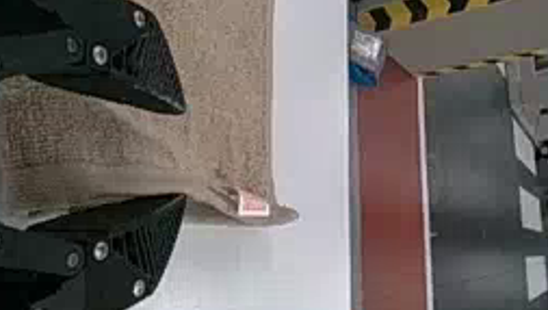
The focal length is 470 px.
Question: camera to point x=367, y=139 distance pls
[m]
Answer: 2.347

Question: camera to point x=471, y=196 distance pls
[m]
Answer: 3.900

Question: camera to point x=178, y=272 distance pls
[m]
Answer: 0.247

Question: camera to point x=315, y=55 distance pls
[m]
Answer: 0.374

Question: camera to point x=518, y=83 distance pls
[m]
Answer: 6.273

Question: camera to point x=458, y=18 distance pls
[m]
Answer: 2.137

